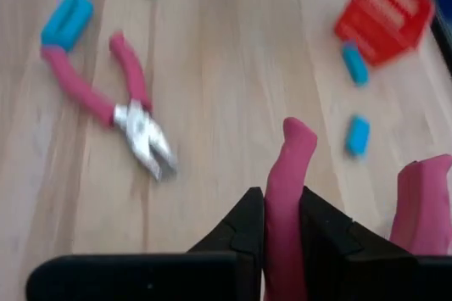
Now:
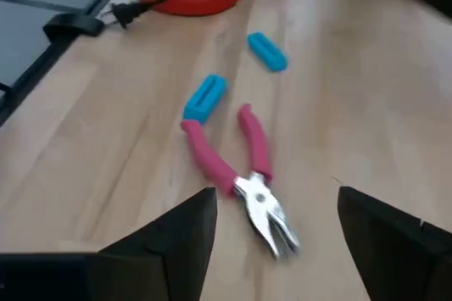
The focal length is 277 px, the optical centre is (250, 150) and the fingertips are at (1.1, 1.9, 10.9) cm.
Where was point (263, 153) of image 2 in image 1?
[140, 83]
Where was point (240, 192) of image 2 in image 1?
[119, 121]
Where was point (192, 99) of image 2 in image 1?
[50, 22]
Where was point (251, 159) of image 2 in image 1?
[128, 89]
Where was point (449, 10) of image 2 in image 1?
out of view
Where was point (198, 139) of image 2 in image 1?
[65, 69]
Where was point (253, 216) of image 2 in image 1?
[133, 144]
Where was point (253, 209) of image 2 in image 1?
[132, 137]
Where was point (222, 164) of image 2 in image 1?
[97, 95]
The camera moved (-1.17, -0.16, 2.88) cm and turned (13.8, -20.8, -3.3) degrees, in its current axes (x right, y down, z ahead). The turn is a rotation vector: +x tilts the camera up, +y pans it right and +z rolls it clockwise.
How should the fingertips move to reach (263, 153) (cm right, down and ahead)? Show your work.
In image 1: (140, 83)
Lens distortion: small
Without the rotation = (140, 83) rotated by (-13.8, 20.8, 3.3) degrees = (249, 151)
Shift in x = 249 - 263 = -14 px
Pixels from centre = 249 - 250 = -1 px
Depth = (focal length * move right - pixels from centre * move ahead) / shift = (277 * (-1.17) - (-1) * 2.88) / (-14) = (-324.09 - (-2.88)) / (-14) = -321.21 / (-14) = 22.9 cm
Right of the camera = (x - centre x) * depth / focal length = (263 - 250) * 22.9 / 277 = 1.1 cm
Down from the camera = (y - centre y) * depth / focal length = (153 - 150) * 22.9 / 277 = 0.2 cm
From the fingertips = (right, down, depth) - fingertips = (1.1, 0.2, 22.9) - (1.1, 1.9, 10.9) = (0.0, -1.7, 12.0) cm
Would the fingertips close on that exact spot? no
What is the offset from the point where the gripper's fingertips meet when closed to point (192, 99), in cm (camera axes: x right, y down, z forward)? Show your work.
In image 1: (50, 22)
Lens distortion: small
Without the rotation = (50, 22) rotated by (-13.8, 20.8, 3.3) degrees = (188, 103)
Shift in x = 188 - 192 = -4 px, too small to triangulate
Estimated depth ~ 25.3 cm
Right of the camera = (x - centre x) * depth / focal length = (192 - 250) * 25.3 / 277 = -5.3 cm
Down from the camera = (y - centre y) * depth / focal length = (99 - 150) * 25.3 / 277 = -4.7 cm
From the fingertips = (right, down, depth) - fingertips = (-5.3, -4.7, 25.3) - (1.1, 1.9, 10.9) = (-6.4, -6.6, 14.4) cm
Would the fingertips close on that exact spot? no
